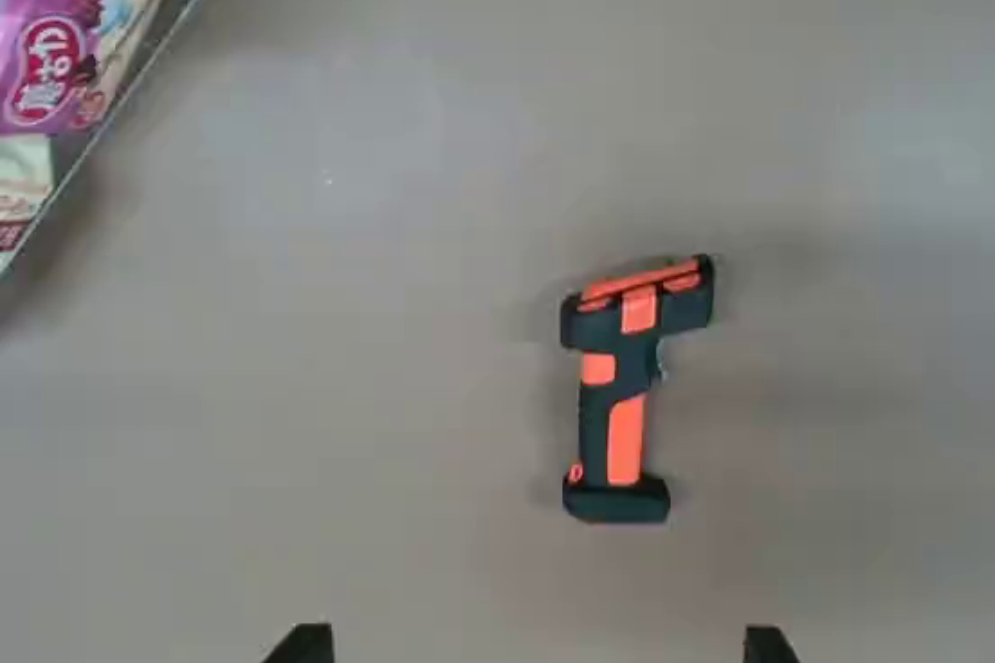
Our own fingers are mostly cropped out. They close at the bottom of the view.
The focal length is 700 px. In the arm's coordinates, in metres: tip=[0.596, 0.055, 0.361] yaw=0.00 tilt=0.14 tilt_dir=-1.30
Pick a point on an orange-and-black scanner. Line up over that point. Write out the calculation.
Orange-and-black scanner: pixel (615, 319)
Where the gripper would land: (557, 347)
Gap right in the picture: about 0.038 m
Gap up in the picture: about 0.028 m
Picture right, in the arm's axes = (cos(yaw), sin(yaw)) = (cos(0.00), sin(0.00)) = (1.000, 0.000)
Picture up, in the arm's axes = (-sin(yaw), cos(yaw)) = (0.000, 1.000)
Move = gap right * picture right + gap up * picture up = 0.038 * (1.000, 0.000) + 0.028 * (0.000, 1.000) = (0.038, 0.028) m
Target = tip + move = (0.596, 0.055) + (0.038, 0.028) = (0.634, 0.083) m
Distance to move = sqrt(0.038^2 + 0.028^2) = 0.047 m
Lined up before the move (within 0.02 m)? 0.047 >= 0.02, so no
